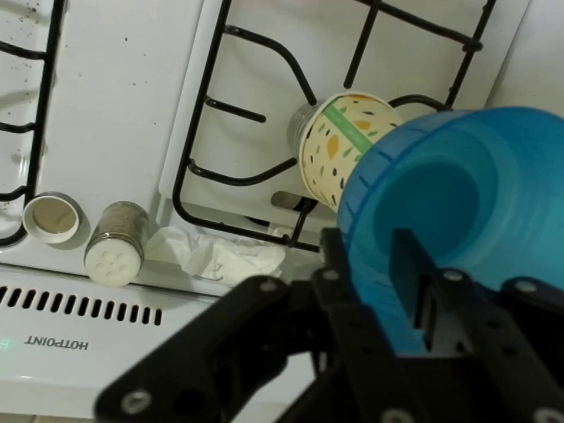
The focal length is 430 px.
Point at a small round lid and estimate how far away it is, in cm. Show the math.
Pixel: (113, 260)
Edges: (85, 257), (139, 267)
Size in pixels = sqrt((139 - 85)**2 + (267 - 257)**2) = 55 px
Physical size ~ 3.9 cm
Distance from the camera = focal length * physical size / size in pixels = 430 * 3.9 / 55 = 30.5 cm
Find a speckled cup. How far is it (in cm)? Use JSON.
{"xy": [335, 130], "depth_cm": 27.1}
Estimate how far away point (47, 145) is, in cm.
36.6
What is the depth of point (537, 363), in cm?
8.4
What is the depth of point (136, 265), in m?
0.326
